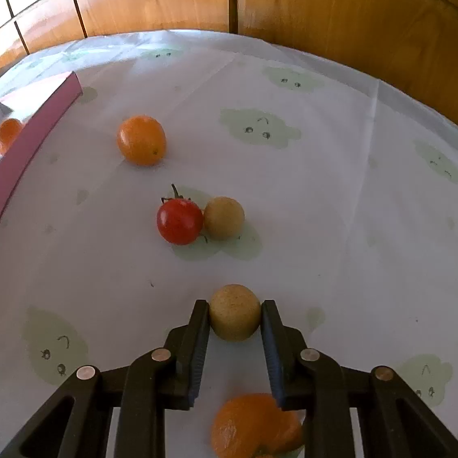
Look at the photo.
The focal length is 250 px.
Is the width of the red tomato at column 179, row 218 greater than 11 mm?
yes
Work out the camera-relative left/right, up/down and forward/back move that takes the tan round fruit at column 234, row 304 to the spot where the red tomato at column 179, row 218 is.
28 mm left, 41 mm up and 16 mm forward
